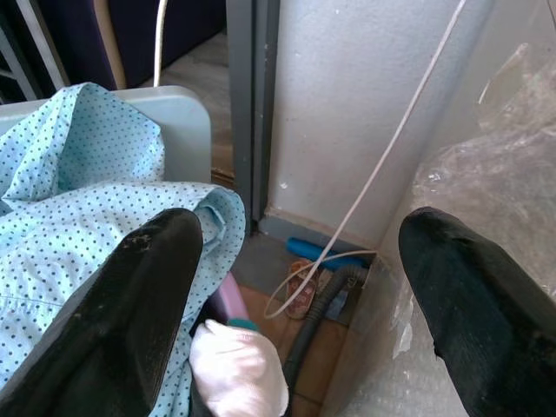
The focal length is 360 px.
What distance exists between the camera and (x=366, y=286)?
857 millimetres

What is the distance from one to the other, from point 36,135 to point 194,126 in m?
0.14

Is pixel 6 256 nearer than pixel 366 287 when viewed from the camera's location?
Yes

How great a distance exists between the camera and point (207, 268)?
269mm

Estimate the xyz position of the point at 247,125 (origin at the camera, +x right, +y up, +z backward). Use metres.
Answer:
(-0.076, 0.180, -0.771)

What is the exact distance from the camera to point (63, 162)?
0.30 m

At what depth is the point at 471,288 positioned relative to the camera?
0.07 meters

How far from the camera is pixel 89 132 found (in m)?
0.30

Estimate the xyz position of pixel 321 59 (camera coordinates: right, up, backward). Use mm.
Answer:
(72, 275, -652)

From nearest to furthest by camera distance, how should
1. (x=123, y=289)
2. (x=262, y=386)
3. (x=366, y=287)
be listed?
(x=123, y=289)
(x=262, y=386)
(x=366, y=287)

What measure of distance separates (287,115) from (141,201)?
559 millimetres

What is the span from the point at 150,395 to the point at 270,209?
89.1 cm

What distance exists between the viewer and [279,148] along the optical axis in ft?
2.71

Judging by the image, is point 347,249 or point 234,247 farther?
point 347,249

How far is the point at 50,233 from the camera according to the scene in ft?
0.77

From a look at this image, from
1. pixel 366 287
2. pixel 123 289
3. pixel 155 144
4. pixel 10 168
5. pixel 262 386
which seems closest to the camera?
pixel 123 289

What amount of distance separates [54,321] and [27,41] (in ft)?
3.96

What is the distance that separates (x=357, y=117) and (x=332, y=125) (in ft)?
0.19

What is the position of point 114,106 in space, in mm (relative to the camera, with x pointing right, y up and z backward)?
(-148, 90, -310)

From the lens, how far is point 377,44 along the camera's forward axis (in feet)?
1.96

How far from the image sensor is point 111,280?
0.210 ft

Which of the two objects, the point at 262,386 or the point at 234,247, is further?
the point at 234,247

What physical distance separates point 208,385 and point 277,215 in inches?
28.59
